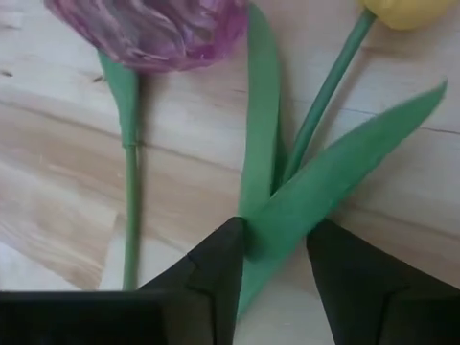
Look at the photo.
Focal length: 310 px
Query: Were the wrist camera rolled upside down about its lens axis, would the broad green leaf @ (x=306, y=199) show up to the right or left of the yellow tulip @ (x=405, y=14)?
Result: Right
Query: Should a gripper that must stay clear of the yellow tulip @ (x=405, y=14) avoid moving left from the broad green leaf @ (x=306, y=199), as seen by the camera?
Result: No
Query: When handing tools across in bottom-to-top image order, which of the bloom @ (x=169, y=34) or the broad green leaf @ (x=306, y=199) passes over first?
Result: The broad green leaf
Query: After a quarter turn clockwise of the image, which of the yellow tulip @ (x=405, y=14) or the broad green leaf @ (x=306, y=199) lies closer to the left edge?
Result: The broad green leaf
